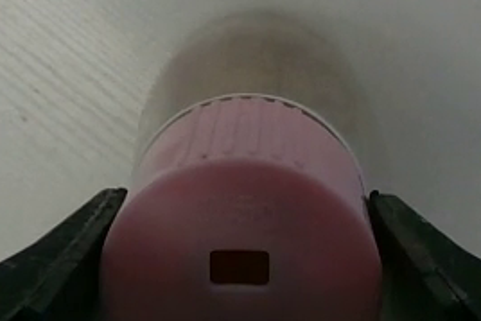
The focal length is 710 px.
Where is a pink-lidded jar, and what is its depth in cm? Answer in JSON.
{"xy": [239, 262], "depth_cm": 11.4}
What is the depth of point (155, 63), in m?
0.21
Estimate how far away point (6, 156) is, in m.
0.22
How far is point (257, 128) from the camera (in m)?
0.12
